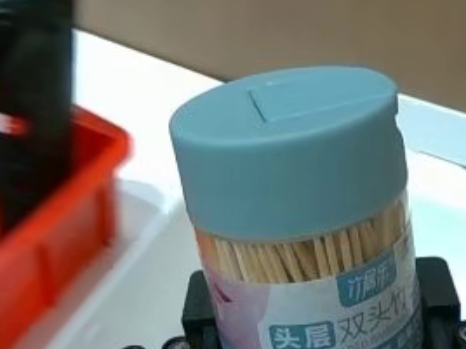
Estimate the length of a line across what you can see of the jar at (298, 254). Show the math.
Actual size ≈ 3.9 cm
Edges: (203, 264), (410, 244)
Apparent size = √((410 - 203)² + (264 - 244)²) = 208 px
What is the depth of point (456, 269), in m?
0.374
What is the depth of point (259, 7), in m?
0.492
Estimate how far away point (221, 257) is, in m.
0.124
